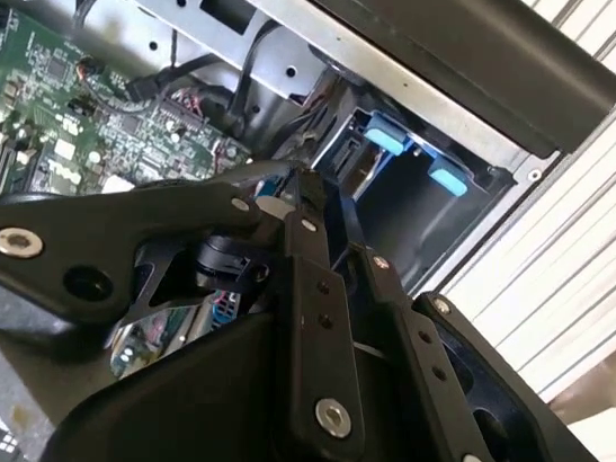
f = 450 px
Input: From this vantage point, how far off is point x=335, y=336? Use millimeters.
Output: 80 mm
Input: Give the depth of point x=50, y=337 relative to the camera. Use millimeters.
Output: 63 mm
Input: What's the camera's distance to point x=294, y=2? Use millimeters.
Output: 144 mm
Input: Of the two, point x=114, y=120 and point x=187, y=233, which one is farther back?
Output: Point x=114, y=120
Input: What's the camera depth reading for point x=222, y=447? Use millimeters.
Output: 60 mm
